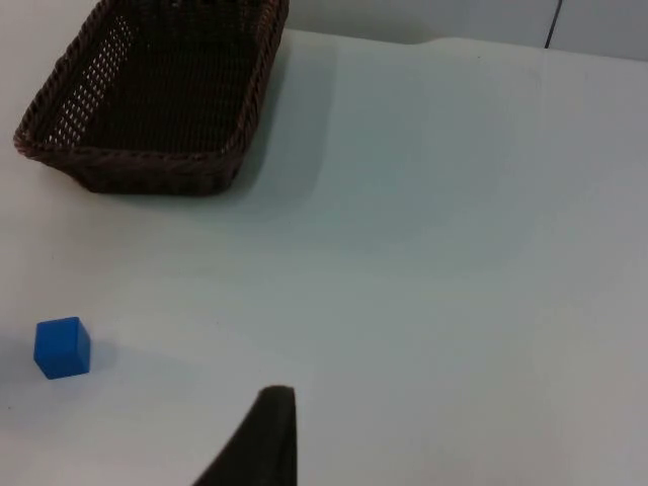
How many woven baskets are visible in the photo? There is one woven basket visible.
Give the 3D distance separating the small blue cube seen at [62, 347] and the basket seen at [162, 91]. No need to be exact. 31 centimeters
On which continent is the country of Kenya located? Kenya is located on the continent of Africa.
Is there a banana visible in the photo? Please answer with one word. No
Has the spot at pixel [350, 229] got more than 23 centimeters of space between it and the camera? yes
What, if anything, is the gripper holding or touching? The gripper does not appear to be holding or touching anything.
